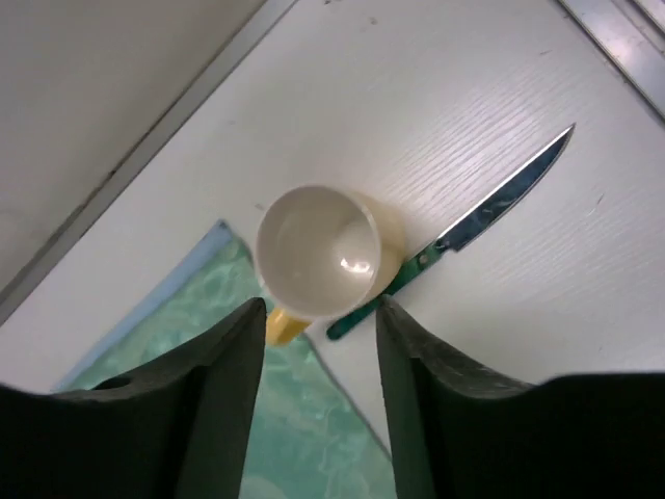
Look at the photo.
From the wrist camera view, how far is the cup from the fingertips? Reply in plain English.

Straight-line range from the fingertips to the cup: 18.2 centimeters.

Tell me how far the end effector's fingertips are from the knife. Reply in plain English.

The gap from the gripper tips to the knife is around 18.7 centimeters.

